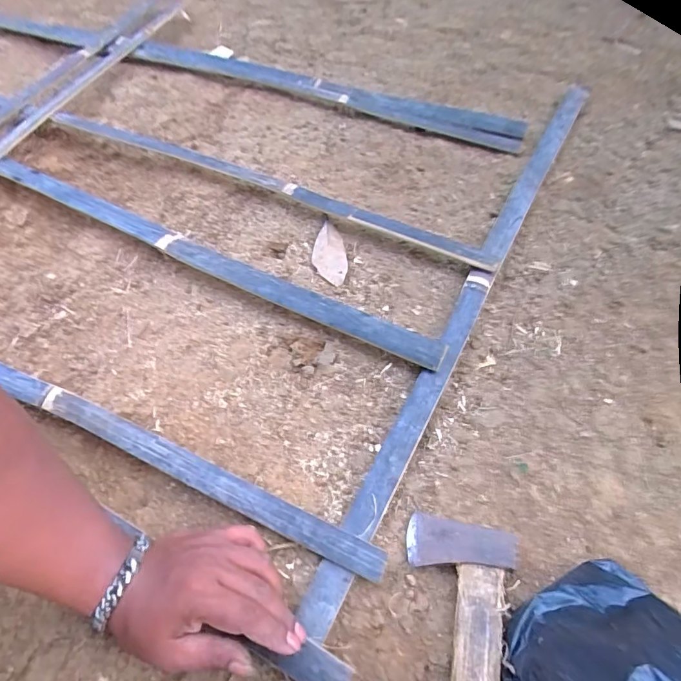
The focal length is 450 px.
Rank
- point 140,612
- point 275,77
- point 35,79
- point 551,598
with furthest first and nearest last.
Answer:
1. point 35,79
2. point 275,77
3. point 551,598
4. point 140,612

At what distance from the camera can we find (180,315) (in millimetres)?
561

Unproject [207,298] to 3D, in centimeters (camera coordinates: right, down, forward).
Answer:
(-16.9, -5.4, 57.0)

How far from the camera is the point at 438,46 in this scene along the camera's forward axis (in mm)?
857

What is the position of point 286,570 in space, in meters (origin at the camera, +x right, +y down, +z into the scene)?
(-0.048, 0.204, 0.398)

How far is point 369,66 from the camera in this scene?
822mm

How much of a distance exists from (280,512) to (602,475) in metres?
0.308

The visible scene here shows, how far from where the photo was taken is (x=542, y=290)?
0.549 m

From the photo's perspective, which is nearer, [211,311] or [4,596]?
[4,596]

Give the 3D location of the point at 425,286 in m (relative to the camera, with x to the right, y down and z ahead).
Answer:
(0.107, -0.067, 0.562)

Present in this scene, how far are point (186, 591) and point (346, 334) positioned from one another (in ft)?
0.969

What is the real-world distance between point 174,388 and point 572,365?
1.449ft

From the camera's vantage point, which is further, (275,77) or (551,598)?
(275,77)

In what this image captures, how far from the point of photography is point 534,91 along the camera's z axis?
764mm

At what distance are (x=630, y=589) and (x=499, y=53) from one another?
87.9cm

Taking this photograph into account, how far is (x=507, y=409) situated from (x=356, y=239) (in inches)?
11.95

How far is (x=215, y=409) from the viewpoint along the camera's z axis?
489 millimetres

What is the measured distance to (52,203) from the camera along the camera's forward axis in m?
0.687

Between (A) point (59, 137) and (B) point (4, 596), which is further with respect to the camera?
(A) point (59, 137)

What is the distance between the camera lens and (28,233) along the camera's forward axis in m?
0.656

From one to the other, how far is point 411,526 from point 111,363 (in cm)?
38.3

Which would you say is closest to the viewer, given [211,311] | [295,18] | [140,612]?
[140,612]

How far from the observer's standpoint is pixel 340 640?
1.206 feet
